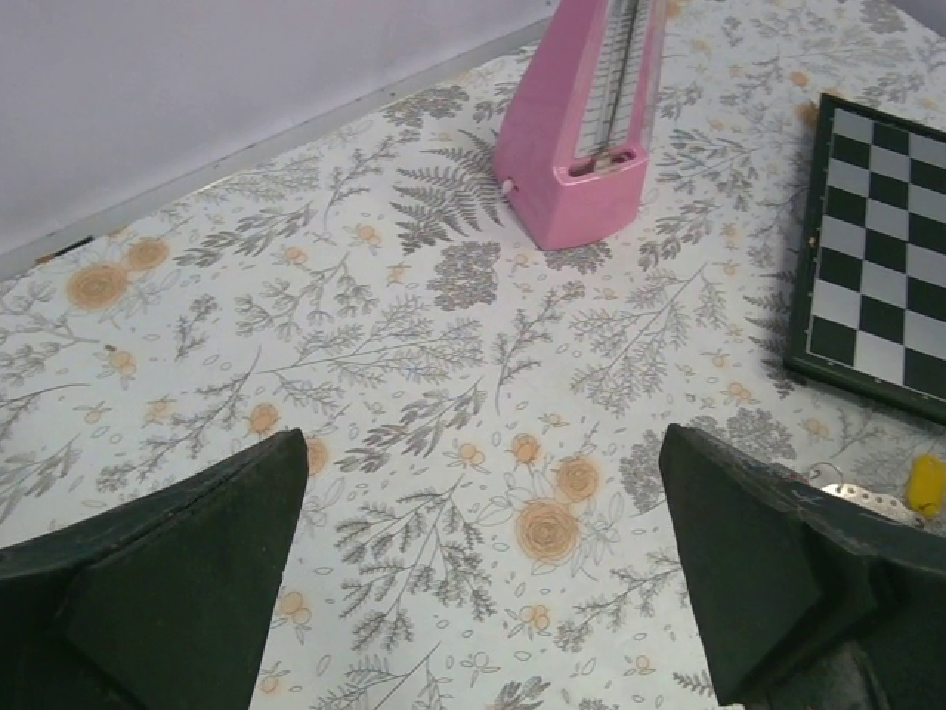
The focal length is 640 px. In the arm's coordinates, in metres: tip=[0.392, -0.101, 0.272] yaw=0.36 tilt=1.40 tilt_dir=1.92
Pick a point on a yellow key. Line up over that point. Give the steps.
Yellow key: pixel (926, 484)
Spot straight below the gripper: (448, 616)
Offset right in the picture ≈ 0.329 m
Offset up in the picture ≈ 0.090 m
Picture right, in the arm's axes = (cos(yaw), sin(yaw)) = (cos(0.36), sin(0.36)) = (0.936, 0.352)
Picture up, in the arm's axes = (-sin(yaw), cos(yaw)) = (-0.352, 0.936)
Move = offset right × picture right + offset up × picture up = 0.329 × (0.936, 0.352) + 0.090 × (-0.352, 0.936) = (0.276, 0.200) m
New position = tip + move = (0.392, -0.101) + (0.276, 0.200) = (0.668, 0.099) m
Length of the move = √(0.276² + 0.200²) = 0.341 m
Already lined up (within 0.02 m)? 0.341 ≥ 0.02, so no
